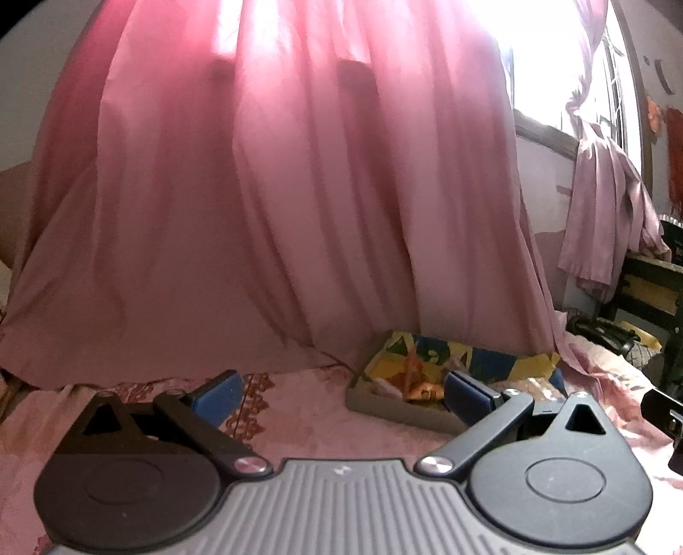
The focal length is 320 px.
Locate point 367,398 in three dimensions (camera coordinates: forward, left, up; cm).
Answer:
(43.0, -3.2, -14.4)

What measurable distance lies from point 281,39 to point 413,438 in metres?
0.65

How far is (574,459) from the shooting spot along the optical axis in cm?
5.1

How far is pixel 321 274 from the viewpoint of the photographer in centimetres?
56.0

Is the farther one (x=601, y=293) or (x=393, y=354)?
(x=601, y=293)

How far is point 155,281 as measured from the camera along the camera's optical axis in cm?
50.8

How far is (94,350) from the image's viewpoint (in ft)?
1.29

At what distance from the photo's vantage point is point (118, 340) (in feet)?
1.46

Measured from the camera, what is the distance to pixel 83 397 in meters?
0.32

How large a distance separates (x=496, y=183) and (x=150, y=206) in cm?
63.0

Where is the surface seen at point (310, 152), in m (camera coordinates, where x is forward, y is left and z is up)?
(0.493, 0.058, 0.242)

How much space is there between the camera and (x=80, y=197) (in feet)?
1.22

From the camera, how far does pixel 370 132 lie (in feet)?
1.83

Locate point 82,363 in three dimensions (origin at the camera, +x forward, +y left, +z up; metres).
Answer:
(0.360, 0.411, -0.106)

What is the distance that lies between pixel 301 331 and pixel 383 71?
0.52 meters

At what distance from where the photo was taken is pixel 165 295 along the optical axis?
518 millimetres

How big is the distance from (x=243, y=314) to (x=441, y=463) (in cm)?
56.0

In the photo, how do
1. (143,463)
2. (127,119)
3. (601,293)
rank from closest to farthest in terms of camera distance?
(143,463), (127,119), (601,293)

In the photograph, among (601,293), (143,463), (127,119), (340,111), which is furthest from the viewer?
(601,293)

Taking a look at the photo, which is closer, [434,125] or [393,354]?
[434,125]

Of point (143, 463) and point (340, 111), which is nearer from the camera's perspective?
point (143, 463)

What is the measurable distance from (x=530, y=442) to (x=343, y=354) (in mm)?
534

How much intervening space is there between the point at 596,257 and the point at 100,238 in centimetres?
112.6
